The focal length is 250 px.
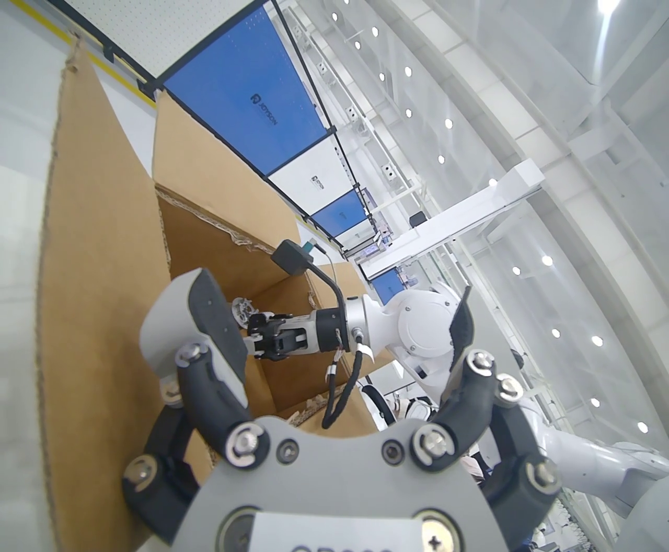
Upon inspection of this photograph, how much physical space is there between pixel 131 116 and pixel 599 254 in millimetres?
6391

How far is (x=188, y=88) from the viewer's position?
6.389 feet

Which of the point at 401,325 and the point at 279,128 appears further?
the point at 279,128

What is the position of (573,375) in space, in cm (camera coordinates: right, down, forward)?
(548.4, 235.0, 552.7)

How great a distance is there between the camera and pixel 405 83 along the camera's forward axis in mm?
6091

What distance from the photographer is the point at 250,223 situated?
34.0 centimetres

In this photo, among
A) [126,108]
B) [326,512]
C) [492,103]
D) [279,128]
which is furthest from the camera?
[492,103]

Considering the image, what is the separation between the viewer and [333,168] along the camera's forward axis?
365.3cm

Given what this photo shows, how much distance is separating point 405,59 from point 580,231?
537.0 cm

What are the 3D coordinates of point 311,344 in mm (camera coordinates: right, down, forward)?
(-35, 82, 301)

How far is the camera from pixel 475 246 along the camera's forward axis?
6657 millimetres

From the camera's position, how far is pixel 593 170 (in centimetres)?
398.5

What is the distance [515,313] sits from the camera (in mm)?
6212

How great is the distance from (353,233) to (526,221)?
3.731 meters

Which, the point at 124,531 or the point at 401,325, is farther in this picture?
the point at 401,325

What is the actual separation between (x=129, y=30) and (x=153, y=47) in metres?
0.167

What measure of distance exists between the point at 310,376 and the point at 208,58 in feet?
8.206

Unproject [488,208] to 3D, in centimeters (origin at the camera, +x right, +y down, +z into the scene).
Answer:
(285.0, -130.3, 475.3)

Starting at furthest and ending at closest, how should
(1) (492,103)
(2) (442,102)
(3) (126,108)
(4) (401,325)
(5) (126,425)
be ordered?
(2) (442,102), (1) (492,103), (3) (126,108), (4) (401,325), (5) (126,425)

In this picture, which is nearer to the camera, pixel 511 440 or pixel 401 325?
pixel 511 440

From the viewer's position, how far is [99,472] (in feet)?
0.241

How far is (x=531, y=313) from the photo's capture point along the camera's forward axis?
6.086 meters

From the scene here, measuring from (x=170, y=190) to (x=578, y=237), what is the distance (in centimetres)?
614.3
